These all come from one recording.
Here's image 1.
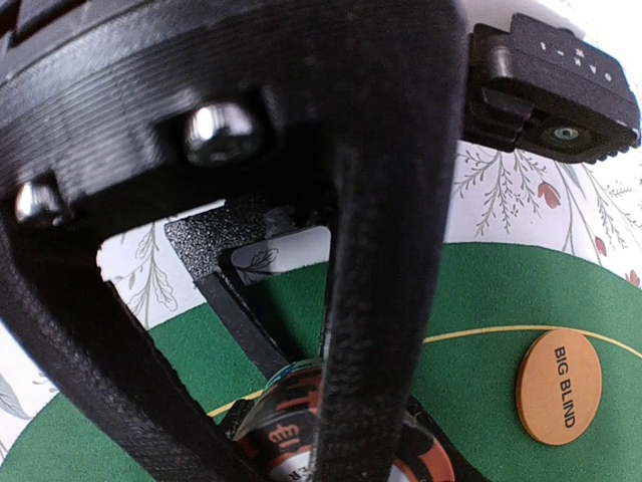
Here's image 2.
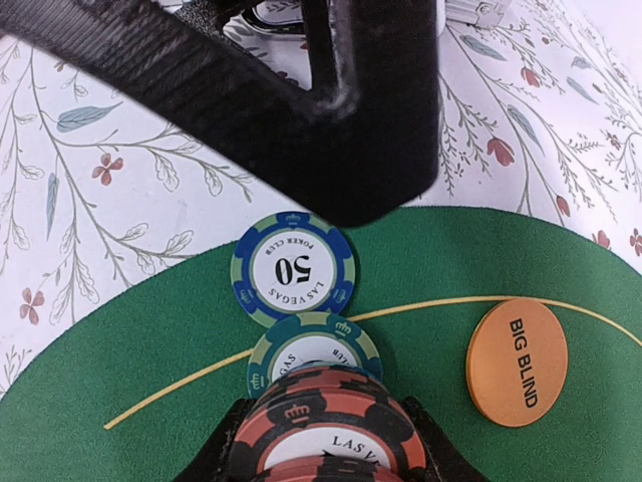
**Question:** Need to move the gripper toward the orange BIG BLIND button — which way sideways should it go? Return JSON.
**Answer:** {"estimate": "right"}

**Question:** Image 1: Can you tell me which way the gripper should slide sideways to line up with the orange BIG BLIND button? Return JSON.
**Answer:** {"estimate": "right"}

